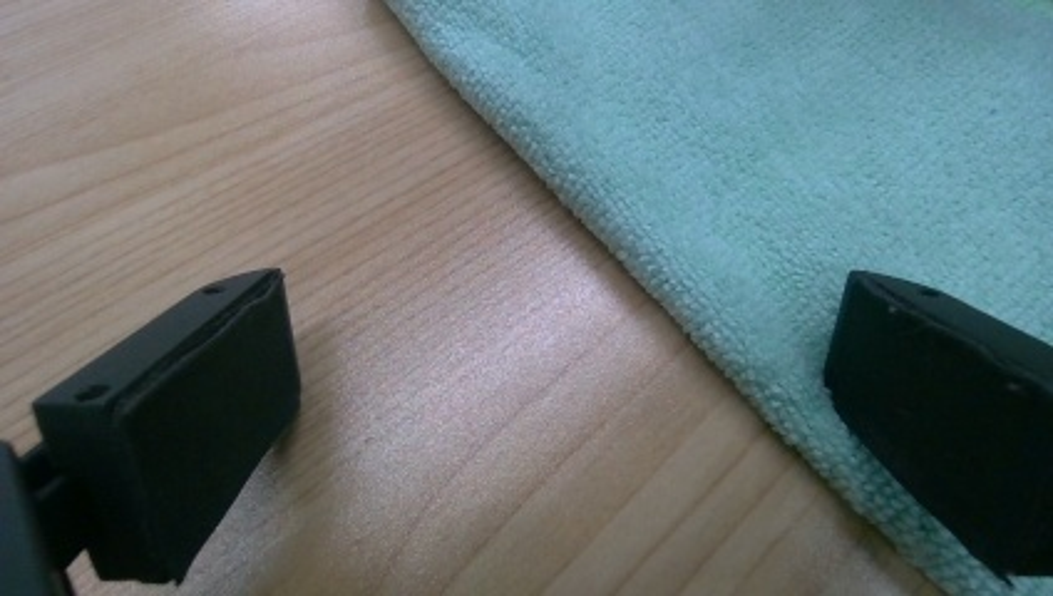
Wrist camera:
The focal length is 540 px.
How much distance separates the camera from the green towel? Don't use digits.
one hundred thirteen millimetres
